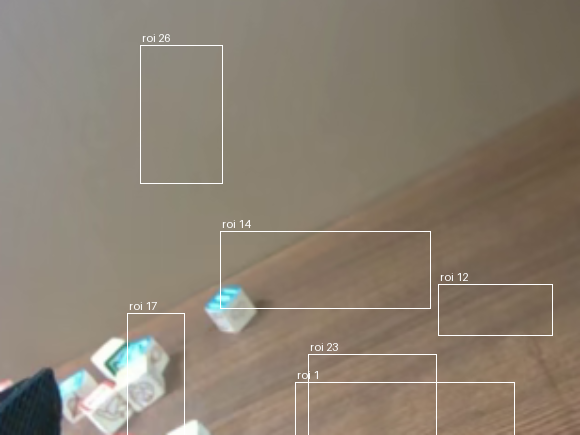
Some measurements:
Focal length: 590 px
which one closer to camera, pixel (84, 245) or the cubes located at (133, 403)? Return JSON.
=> {"result": "cubes located at (133, 403)"}
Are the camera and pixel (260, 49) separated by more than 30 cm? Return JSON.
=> {"result": true}
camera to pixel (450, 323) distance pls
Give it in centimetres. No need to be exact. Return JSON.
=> {"result_cm": 40}
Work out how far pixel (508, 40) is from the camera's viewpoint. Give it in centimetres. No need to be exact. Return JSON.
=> {"result_cm": 57}
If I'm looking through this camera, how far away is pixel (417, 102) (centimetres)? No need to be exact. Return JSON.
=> {"result_cm": 59}
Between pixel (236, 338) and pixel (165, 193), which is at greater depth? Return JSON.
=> {"result": "pixel (165, 193)"}
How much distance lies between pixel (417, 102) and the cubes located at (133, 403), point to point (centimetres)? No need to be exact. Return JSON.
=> {"result_cm": 39}
